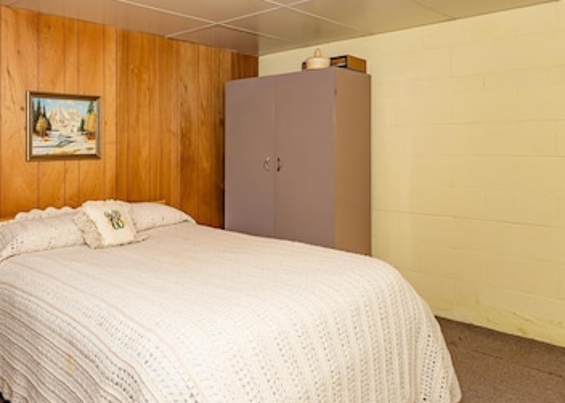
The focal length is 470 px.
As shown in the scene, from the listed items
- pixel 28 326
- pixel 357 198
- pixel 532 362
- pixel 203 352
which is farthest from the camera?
pixel 357 198

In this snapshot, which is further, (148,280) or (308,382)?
(148,280)

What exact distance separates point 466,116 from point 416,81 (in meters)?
0.50

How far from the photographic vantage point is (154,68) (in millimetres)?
3973

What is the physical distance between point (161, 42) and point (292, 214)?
73.8 inches

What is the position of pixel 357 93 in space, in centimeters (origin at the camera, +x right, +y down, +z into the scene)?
(63, -91, 384)

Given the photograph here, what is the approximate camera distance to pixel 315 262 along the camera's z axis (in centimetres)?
247

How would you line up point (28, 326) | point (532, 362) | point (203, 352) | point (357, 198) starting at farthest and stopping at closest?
point (357, 198), point (532, 362), point (28, 326), point (203, 352)

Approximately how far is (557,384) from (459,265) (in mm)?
1065

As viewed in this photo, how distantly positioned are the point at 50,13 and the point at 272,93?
178 cm

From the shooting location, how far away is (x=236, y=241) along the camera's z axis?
305 centimetres

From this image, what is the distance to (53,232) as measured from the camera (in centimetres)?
283

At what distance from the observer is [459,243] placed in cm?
370

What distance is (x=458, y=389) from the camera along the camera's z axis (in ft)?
8.44

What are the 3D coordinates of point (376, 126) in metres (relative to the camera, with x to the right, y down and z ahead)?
(0.82, -0.67, 4.06)

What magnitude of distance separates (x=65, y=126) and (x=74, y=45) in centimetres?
61

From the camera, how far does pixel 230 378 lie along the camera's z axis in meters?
1.58

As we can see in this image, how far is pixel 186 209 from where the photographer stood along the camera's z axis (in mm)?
4400

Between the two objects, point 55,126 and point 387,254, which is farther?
point 387,254

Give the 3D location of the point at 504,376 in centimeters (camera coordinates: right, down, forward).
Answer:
(132, 102, 292)

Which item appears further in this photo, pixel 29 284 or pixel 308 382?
pixel 29 284

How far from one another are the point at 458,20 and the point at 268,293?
2666 millimetres

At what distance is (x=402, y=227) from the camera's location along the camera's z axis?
4.00 meters
